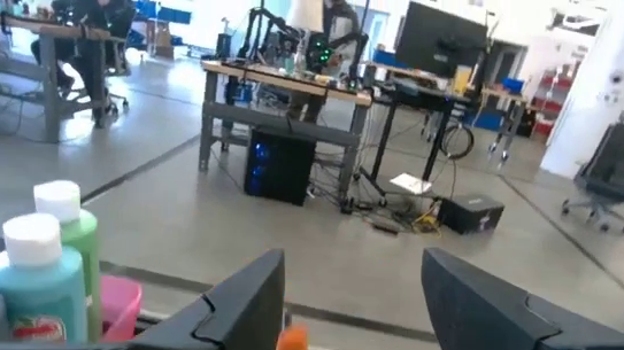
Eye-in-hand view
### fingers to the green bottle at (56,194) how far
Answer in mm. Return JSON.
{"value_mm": 260}

